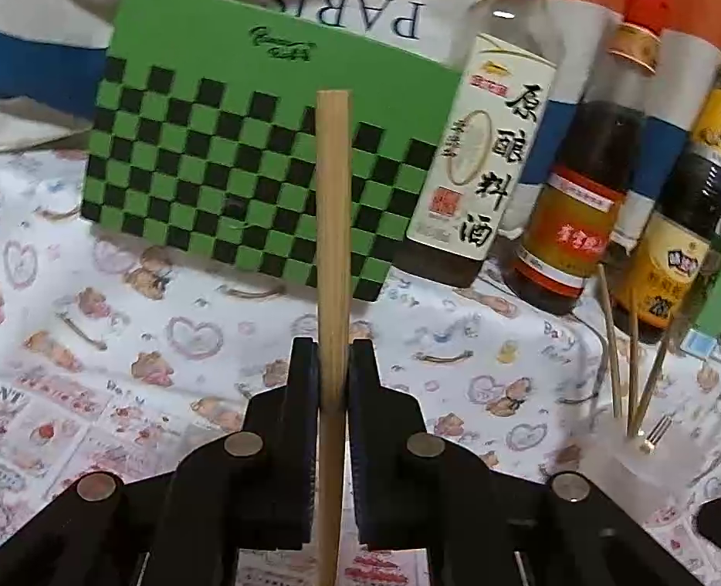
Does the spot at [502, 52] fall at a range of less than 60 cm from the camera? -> yes
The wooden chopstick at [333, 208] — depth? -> around 10.0 cm
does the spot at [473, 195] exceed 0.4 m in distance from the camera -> no
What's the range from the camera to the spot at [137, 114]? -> around 20.4 cm
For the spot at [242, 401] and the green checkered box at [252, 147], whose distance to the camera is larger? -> the spot at [242, 401]
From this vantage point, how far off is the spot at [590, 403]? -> around 35.6 cm
